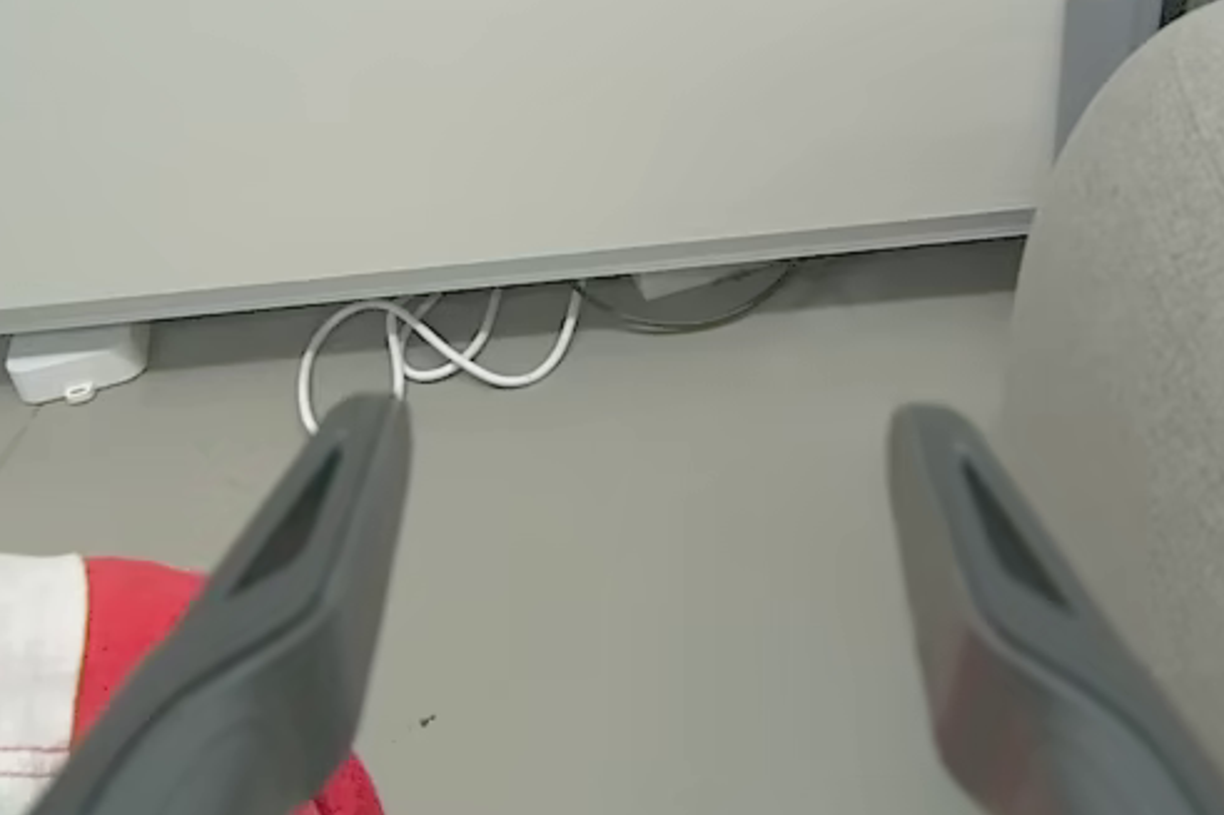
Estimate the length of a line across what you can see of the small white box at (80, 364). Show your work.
Physical size ≈ 9.7 cm
Edges: (9, 372), (145, 358)
Size in the image = √((145 - 9)² + (372 - 358)²) = 137 px
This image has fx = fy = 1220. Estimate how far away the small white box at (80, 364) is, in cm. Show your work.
Depth = focal length · physical size / size in the image = 1220 · 9.7 / 137 = 86.4 cm
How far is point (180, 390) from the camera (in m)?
0.88
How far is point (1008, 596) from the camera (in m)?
0.08
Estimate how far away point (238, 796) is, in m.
0.07
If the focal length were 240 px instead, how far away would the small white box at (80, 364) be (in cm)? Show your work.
Depth = focal length · physical size / size in the image = 240 · 9.7 / 137 = 17.0 cm
